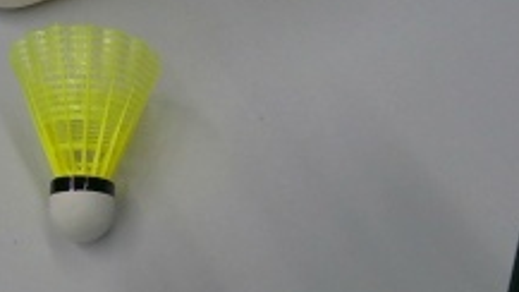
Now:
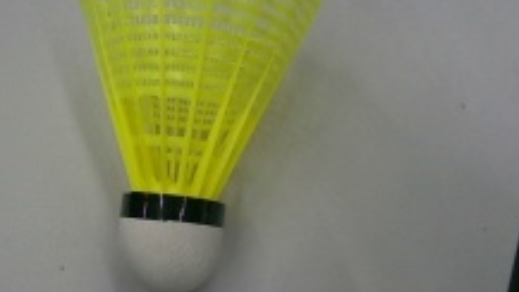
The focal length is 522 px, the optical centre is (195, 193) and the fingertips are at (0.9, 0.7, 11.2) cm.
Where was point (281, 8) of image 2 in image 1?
[130, 67]
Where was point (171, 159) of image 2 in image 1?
[76, 156]
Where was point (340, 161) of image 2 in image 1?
[189, 158]
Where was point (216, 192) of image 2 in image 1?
[107, 174]
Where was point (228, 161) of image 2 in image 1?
[112, 155]
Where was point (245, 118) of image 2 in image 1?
[118, 129]
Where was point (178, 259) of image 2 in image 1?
[86, 215]
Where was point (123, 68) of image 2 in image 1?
[43, 107]
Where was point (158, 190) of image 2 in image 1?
[70, 174]
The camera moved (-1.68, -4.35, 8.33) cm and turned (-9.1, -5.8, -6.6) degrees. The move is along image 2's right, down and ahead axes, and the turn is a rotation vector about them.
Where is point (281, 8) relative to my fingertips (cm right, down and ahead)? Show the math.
Same point in image 1: (130, 67)
Lens distortion: small
Corrected for the turn = (130, 67) rotated by (9.1, 5.8, 6.6) degrees = (202, -28)
Shift in x = 202 - 281 = -79 px
Pixels from centre = 202 - 195 = 7 px
Depth = (focal length * move right - pixels from centre * move ahead) / shift = (522 * (-1.68) - 7 * 8.33) / (-79) = (-876.96 - 58.31) / (-79) = -935.27 / (-79) = 11.8 cm
Right of the camera = (x - centre x) * depth / focal length = (281 - 195) * 11.8 / 522 = 1.9 cm
Down from the camera = (y - centre y) * depth / focal length = (8 - 193) * 11.8 / 522 = -4.2 cm
Offset = (right, down, depth) - fingertips = (1.9, -4.2, 11.8) - (0.9, 0.7, 11.2) = (1.0, -4.9, 0.6) cm
Between the fingers? no
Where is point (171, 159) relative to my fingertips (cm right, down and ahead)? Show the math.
Same point in image 1: (76, 156)
Lens distortion: small
Corrected for the turn = (76, 156) rotated by (9.1, 5.8, 6.6) degrees = (138, 62)
Shift in y = 62 - 159 = -97 px
Pixels from centre = 62 - 193 = -131 px
Depth = (focal length * move down - pixels from centre * move ahead) / shift = (522 * (-4.35) - (-131) * 8.33) / (-97) = (-2270.7 - (-1091.23)) / (-97) = -1179.47 / (-97) = 12.2 cm
Right of the camera = (x - centre x) * depth / focal length = (171 - 195) * 12.2 / 522 = -0.6 cm
Down from the camera = (y - centre y) * depth / focal length = (159 - 193) * 12.2 / 522 = -0.8 cm
Offset = (right, down, depth) - fingertips = (-0.6, -0.8, 12.2) - (0.9, 0.7, 11.2) = (-1.5, -1.5, 1.0) cm
Between the fingers? maybe
